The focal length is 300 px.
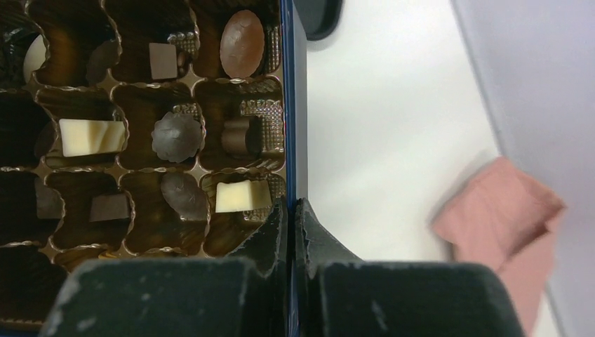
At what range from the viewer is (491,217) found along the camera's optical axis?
0.386 metres

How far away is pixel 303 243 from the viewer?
3.52 inches

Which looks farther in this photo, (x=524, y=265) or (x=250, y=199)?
(x=524, y=265)

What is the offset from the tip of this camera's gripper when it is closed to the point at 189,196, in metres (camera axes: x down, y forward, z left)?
(-0.001, 0.025, 0.060)

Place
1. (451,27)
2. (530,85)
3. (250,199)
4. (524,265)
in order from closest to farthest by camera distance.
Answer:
(250,199) → (524,265) → (530,85) → (451,27)

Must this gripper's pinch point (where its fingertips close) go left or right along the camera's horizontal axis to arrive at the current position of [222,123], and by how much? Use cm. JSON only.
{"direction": "left", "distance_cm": 3.9}

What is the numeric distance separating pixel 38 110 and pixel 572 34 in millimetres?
510

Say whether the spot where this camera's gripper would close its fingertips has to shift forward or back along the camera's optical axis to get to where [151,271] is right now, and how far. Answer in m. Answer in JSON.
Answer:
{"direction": "back", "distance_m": 0.116}

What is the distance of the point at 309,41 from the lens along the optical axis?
35.2 centimetres

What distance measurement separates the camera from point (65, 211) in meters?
0.164

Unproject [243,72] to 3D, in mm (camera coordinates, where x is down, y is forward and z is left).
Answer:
(-50, 157, 27)

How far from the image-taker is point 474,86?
442mm

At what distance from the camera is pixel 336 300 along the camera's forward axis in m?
0.032

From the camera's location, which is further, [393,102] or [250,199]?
[393,102]

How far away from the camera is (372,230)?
0.375 metres

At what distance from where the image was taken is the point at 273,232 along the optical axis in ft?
0.321

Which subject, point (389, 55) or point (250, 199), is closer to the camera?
point (250, 199)

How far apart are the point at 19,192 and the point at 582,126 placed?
554 mm

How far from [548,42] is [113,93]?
1.539 ft

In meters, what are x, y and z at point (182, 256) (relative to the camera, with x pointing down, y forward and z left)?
(0.047, 0.162, 0.061)

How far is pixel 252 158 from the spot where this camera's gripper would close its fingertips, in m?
0.040

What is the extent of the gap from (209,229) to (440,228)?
1.047ft

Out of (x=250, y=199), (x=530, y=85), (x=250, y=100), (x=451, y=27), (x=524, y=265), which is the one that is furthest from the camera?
(x=451, y=27)

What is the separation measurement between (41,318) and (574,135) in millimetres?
553

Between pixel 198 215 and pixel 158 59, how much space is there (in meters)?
0.090

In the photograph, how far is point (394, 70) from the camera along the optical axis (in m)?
0.394

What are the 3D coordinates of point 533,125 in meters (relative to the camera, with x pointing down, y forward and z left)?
(-0.062, 0.421, -0.333)
